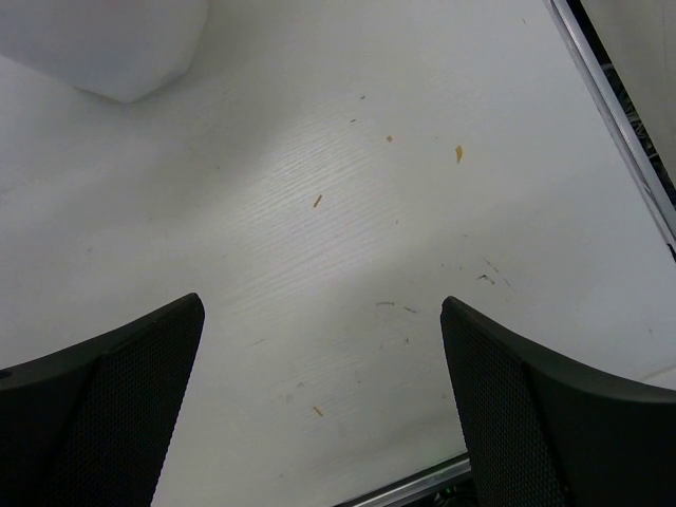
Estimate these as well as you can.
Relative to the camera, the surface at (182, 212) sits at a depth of 37 cm.
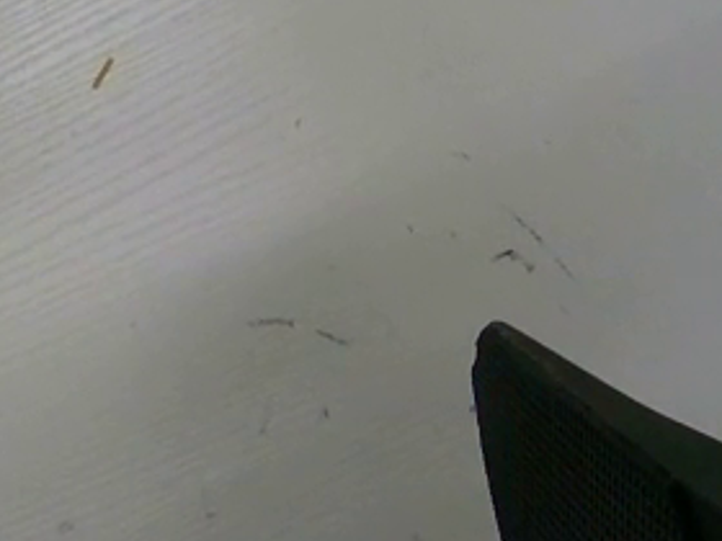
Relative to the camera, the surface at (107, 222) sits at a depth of 35 cm.
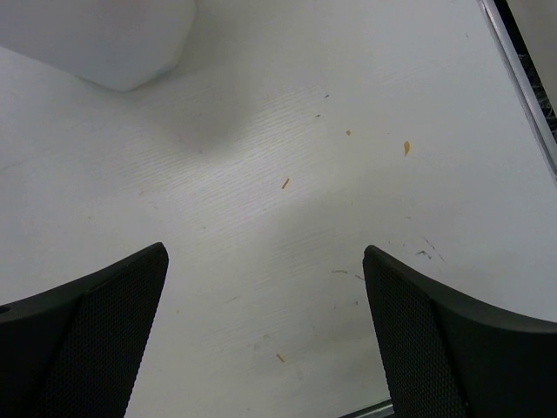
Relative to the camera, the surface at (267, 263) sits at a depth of 36 cm.
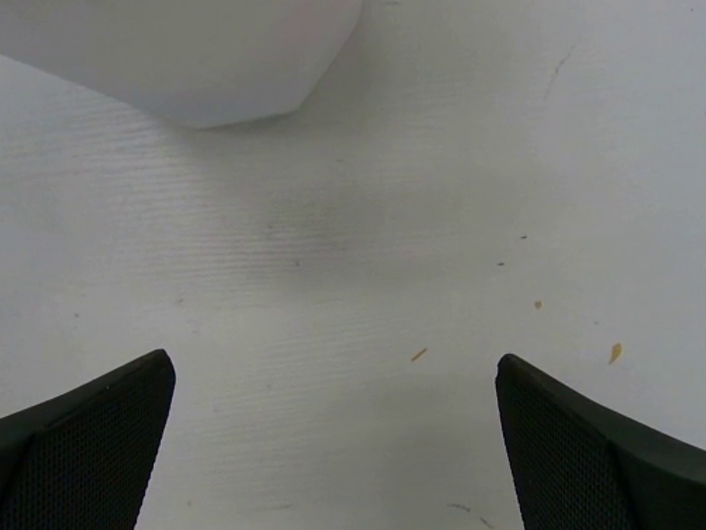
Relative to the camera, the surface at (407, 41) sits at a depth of 34 cm.
